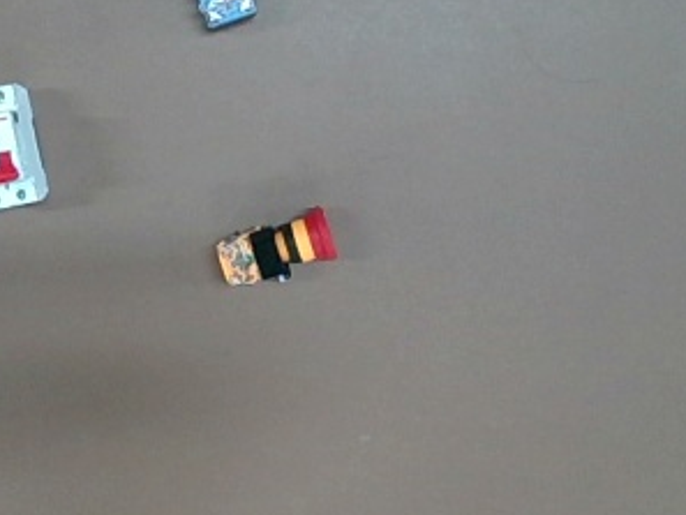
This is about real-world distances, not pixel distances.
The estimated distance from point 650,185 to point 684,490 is 8.9 inches.
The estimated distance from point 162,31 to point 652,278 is 15.1 inches.
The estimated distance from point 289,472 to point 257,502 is 1.3 inches.
